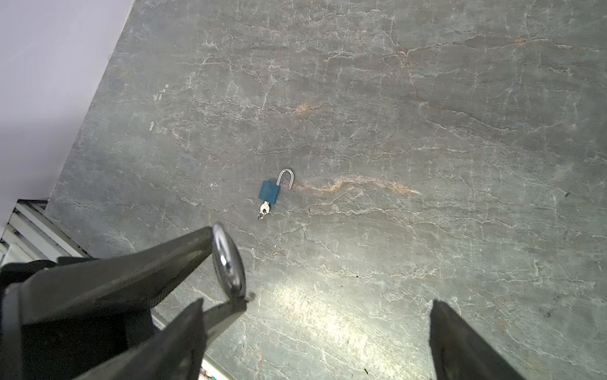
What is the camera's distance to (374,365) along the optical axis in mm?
318

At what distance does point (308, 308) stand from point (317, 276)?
0.038m

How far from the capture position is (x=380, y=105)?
33.4cm

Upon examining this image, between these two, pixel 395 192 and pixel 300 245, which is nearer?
pixel 395 192

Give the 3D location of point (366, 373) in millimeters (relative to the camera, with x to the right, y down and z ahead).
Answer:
(73, 192, 320)

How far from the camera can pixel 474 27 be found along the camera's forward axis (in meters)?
0.301

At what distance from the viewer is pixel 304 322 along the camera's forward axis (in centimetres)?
34.9

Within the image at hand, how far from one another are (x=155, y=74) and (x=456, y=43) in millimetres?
479

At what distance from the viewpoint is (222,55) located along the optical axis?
42.5cm

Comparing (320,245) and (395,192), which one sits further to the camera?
(320,245)

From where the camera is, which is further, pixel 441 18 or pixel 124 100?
pixel 124 100

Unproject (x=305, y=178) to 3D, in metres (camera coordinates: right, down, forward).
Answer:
(0.004, -0.016, 0.361)

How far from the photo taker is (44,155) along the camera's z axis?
524mm

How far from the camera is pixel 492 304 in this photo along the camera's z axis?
0.282 metres

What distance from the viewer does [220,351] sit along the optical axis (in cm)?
38.5

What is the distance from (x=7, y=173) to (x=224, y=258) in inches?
23.95

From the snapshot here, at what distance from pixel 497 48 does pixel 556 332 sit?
0.288 meters
